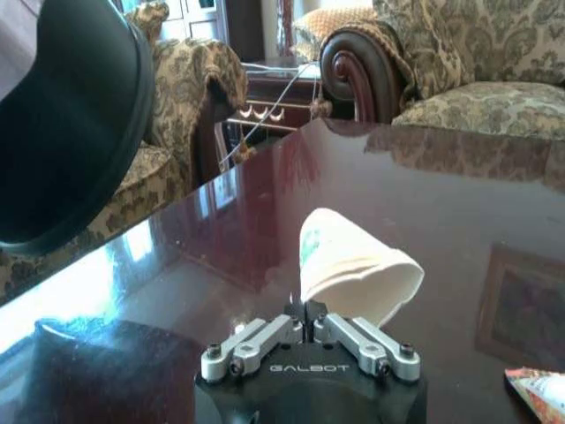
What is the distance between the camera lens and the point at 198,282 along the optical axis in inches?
12.28

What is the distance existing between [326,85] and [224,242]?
1.00 m

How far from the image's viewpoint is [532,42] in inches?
47.54

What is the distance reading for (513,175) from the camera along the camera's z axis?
45.0 cm

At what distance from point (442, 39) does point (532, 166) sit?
877 millimetres

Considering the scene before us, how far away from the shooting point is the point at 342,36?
44.45 inches

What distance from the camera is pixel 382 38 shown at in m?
1.09

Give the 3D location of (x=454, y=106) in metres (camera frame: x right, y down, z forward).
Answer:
(0.587, -0.292, 0.995)

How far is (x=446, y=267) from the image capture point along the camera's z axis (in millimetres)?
298

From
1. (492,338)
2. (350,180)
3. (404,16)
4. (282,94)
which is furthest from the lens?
(282,94)

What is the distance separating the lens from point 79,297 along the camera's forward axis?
1.002 feet

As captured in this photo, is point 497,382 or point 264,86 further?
point 264,86

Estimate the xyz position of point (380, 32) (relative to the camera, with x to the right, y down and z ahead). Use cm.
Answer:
(36.1, -53.5, 109.6)

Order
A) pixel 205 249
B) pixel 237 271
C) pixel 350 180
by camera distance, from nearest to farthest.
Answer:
pixel 237 271 → pixel 205 249 → pixel 350 180

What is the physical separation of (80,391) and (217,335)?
0.350ft

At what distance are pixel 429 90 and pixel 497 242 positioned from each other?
0.93 metres

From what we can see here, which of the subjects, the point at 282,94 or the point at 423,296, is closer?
the point at 423,296

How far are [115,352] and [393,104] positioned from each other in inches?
43.63

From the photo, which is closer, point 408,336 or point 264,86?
point 408,336

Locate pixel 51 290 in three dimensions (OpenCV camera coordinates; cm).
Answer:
(-26.0, 6.0, 31.7)

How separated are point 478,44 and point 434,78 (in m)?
0.40

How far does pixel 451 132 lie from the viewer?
2.070ft

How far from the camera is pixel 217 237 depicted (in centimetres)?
37.7
